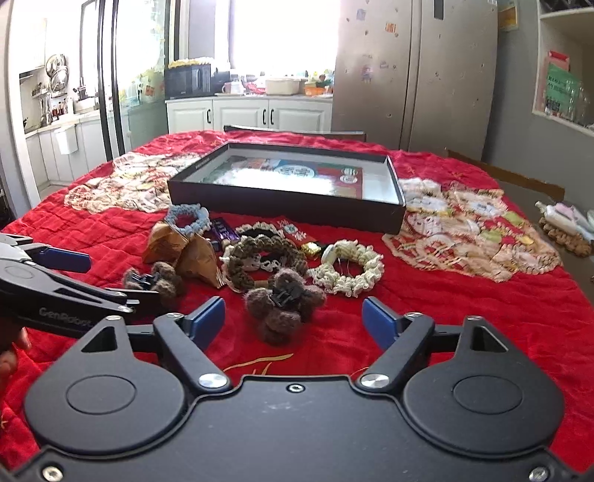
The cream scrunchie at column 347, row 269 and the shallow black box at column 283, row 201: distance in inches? Approximately 4.8 inches.
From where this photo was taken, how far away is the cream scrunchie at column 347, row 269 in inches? Approximately 10.5 inches.
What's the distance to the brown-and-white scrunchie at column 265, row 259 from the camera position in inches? Approximately 10.4 inches.
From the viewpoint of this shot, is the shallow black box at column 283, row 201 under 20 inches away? Yes.
